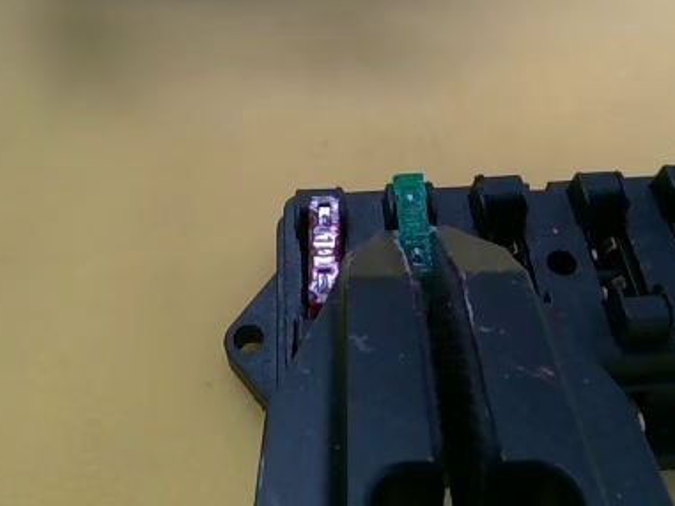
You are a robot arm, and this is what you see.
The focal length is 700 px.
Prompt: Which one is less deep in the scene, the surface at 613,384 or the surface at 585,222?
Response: surface at 613,384

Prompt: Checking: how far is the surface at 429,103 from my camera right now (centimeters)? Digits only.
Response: 17.3

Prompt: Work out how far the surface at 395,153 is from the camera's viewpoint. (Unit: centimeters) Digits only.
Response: 16.3

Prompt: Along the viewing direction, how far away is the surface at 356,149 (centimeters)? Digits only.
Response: 16.4

